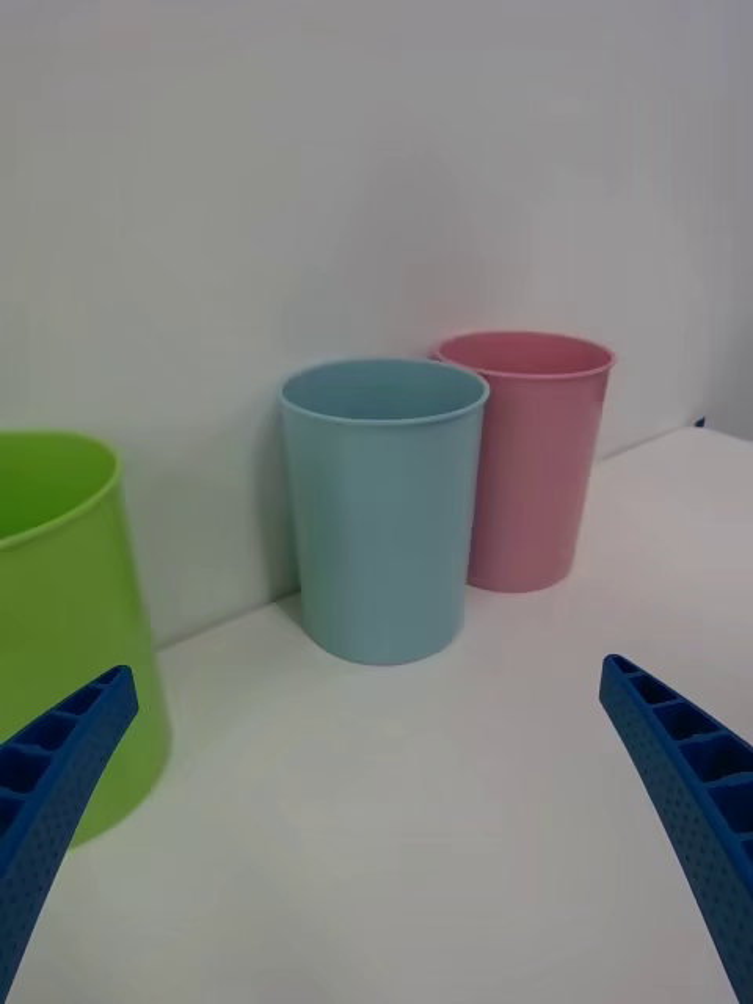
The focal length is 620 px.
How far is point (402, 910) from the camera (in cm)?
35.2
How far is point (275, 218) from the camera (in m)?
0.467
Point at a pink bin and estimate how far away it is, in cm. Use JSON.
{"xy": [532, 457], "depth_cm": 54.6}
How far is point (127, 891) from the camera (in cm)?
36.4
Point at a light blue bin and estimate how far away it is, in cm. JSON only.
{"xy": [385, 504], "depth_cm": 45.4}
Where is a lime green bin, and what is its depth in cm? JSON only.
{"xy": [54, 629], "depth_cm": 32.6}
